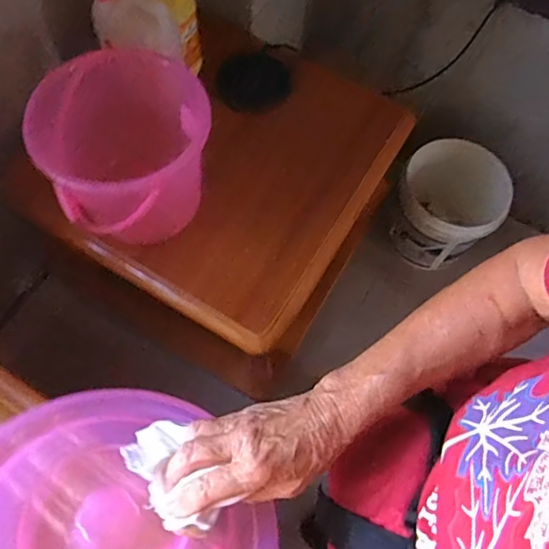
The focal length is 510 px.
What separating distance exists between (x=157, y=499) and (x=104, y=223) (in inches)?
18.21

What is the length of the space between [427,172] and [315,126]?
39.7 cm

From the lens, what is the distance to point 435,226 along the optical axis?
3.950 feet

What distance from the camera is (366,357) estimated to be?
0.394 m

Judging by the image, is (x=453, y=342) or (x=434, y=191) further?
(x=434, y=191)

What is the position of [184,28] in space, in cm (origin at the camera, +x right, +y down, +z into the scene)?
(-15.3, -41.9, 87.6)

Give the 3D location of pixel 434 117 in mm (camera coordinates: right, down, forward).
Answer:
(413, -404, 1324)

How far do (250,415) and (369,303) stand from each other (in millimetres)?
1124

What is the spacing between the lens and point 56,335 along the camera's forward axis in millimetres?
1177

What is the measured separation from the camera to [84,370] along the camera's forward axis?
121.7 cm

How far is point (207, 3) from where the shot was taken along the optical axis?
103.8 cm

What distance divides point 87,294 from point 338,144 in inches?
25.53

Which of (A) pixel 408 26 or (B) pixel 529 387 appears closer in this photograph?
(B) pixel 529 387

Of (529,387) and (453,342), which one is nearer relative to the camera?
(529,387)

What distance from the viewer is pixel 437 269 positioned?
1364mm

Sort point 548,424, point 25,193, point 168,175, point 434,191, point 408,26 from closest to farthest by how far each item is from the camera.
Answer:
point 548,424 → point 168,175 → point 25,193 → point 408,26 → point 434,191

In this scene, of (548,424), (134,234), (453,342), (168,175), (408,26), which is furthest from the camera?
(408,26)

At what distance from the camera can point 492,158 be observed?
128.4 centimetres

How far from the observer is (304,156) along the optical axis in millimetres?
1128

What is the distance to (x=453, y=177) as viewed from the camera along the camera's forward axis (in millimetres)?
1344

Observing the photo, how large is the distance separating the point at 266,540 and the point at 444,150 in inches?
43.82

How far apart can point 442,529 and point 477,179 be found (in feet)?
3.913

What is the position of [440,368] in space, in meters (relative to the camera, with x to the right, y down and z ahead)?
(0.122, 0.069, 0.380)
